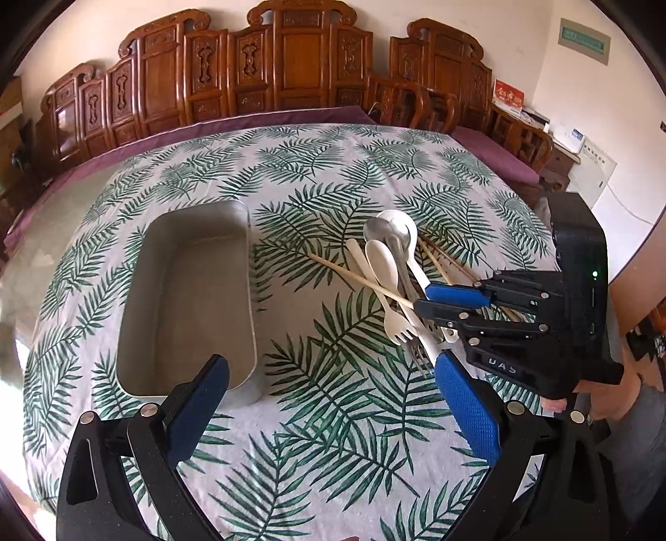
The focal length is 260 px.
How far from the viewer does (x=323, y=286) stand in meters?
0.266

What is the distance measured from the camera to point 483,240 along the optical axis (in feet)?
1.115

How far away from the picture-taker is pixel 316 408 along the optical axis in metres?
0.191

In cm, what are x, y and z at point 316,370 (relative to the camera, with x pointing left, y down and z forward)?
(1.3, 7.5, 21.1)

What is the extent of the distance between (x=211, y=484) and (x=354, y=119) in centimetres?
116.7

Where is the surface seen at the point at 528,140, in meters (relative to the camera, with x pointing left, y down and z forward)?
(-1.039, -0.758, 0.901)

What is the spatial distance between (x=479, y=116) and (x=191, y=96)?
5.271 feet

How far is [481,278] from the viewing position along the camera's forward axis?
29.2cm

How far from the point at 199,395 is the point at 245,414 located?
0.388 feet

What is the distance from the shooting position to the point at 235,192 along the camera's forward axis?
35.9cm

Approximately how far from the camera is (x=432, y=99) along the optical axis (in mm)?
696

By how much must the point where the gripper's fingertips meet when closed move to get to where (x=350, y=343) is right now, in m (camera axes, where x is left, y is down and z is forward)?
(-0.017, 0.020, 0.099)

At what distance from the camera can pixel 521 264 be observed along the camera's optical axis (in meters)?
0.320

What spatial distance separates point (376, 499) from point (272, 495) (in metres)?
0.080

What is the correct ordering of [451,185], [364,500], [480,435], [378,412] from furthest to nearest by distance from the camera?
1. [451,185]
2. [378,412]
3. [364,500]
4. [480,435]

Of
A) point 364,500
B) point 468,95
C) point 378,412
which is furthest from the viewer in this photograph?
point 468,95

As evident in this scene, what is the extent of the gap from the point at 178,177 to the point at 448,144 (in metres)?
0.678

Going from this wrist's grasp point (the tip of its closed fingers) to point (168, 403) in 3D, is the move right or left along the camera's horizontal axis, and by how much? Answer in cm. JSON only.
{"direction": "left", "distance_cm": 5.9}

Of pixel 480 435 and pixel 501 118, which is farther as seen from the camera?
pixel 501 118

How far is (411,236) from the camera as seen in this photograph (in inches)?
11.43

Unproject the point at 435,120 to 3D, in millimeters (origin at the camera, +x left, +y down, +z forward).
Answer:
(-348, -552, 689)

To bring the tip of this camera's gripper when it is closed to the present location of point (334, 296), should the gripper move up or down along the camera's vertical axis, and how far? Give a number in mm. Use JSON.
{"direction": "up", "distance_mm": 21}

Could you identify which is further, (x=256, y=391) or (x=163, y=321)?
(x=163, y=321)

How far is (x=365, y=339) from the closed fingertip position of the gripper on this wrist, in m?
0.108

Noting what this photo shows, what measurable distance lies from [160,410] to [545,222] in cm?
197.6

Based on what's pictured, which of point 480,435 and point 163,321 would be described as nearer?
point 480,435

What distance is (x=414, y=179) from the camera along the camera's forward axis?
16.73 inches
